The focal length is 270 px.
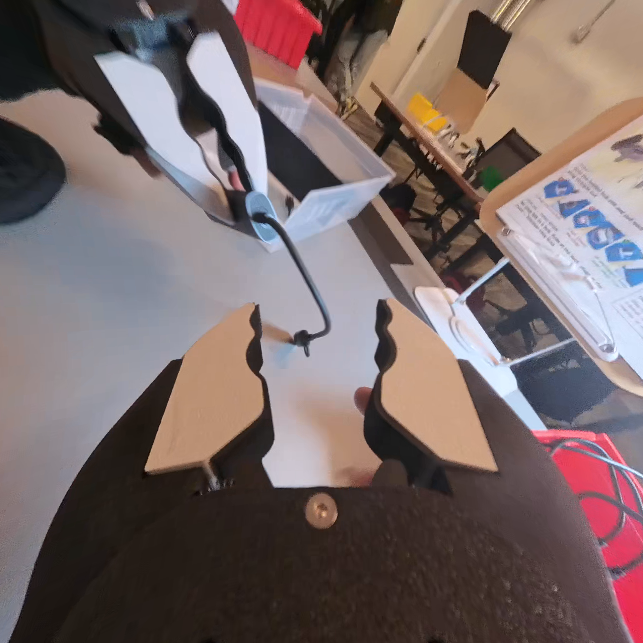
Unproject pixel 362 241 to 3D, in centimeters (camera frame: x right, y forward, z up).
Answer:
(7.6, 49.9, 14.8)

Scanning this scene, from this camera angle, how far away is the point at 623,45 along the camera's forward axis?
293.6 centimetres

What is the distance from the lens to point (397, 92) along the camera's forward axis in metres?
4.274

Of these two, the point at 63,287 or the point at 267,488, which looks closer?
the point at 267,488

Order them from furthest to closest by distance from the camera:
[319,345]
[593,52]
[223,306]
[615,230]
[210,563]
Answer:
1. [593,52]
2. [615,230]
3. [319,345]
4. [223,306]
5. [210,563]

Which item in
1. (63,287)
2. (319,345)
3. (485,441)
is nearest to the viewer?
(485,441)

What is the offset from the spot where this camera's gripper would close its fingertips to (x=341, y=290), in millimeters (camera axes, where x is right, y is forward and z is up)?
(29, 242, 36)

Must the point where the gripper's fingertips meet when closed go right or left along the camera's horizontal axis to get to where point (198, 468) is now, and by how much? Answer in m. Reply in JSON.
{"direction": "left", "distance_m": 0.027}

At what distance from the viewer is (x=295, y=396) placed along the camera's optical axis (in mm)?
257

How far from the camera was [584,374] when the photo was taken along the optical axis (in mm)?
1589

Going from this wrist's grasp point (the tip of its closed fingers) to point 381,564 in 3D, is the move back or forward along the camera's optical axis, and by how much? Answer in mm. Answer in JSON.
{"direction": "back", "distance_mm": 101}

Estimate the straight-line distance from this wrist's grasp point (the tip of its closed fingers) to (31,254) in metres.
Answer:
0.236

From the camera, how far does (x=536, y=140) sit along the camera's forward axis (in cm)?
353.4

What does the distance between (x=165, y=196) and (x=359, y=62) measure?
4.027 meters

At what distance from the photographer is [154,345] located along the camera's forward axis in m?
0.218

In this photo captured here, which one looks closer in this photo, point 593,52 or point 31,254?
point 31,254

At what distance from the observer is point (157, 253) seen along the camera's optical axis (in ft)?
0.868

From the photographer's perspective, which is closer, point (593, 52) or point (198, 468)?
point (198, 468)

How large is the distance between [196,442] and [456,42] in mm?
5879

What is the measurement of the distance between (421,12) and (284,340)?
19.822 ft

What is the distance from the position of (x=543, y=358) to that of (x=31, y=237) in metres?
2.249

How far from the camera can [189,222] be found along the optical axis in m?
0.307

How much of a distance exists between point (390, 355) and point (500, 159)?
322.0 cm

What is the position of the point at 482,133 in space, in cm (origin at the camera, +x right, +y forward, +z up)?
(235.5, 394.8, 275.2)

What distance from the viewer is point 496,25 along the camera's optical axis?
134.2 cm

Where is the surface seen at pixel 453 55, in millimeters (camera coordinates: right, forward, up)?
(1952, 3985, 3935)

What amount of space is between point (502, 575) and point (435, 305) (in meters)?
0.499
